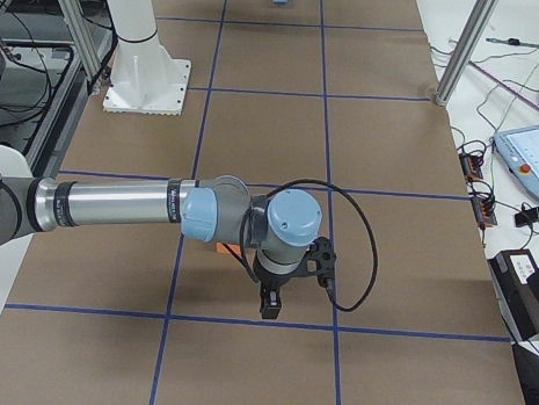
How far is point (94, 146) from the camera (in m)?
1.32
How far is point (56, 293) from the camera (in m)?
1.05
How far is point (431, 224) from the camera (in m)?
1.17
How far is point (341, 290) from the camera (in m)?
1.05
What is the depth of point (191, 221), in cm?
58.3
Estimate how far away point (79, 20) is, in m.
1.28
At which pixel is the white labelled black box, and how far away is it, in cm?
(511, 272), 113.2 cm
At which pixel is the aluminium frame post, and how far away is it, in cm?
(487, 15), 114.6 cm
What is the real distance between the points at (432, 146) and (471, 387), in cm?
69.8
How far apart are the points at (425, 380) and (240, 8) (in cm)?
150.2
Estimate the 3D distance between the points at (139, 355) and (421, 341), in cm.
64.6
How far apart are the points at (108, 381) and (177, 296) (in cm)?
23.7
